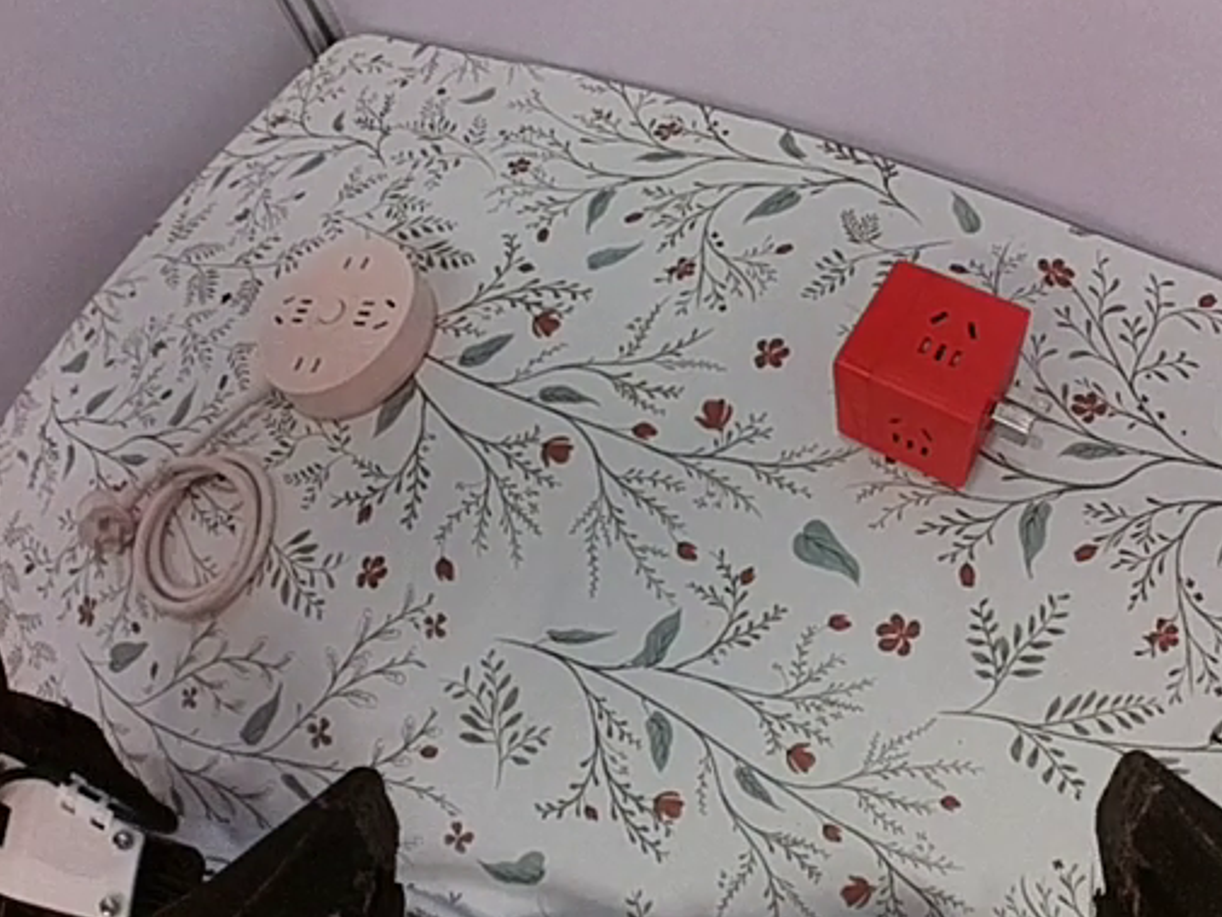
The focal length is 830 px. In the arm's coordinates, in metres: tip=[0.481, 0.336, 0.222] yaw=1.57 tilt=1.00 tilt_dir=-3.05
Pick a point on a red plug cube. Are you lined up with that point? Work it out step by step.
Red plug cube: at (930, 356)
Spot straight below the gripper: (831, 844)
Error right in the image ≈ 0.050 m
Error up in the image ≈ 0.166 m
Image right, in the arm's axes = (cos(yaw), sin(yaw)) = (cos(1.57), sin(1.57)) = (0.001, 1.000)
Image up, in the arm's axes = (-sin(yaw), cos(yaw)) = (-1.000, 0.001)
Move = error right × image right + error up × image up = 0.050 × (0.001, 1.000) + 0.166 × (-1.000, 0.001) = (-0.166, 0.050) m
Goal = tip + move = (0.481, 0.336) + (-0.166, 0.050) = (0.315, 0.386) m
Distance to move = √((-0.166)² + 0.050²) = 0.173 m
Lined up (within 0.02 m)? 0.173 ≥ 0.02, so no
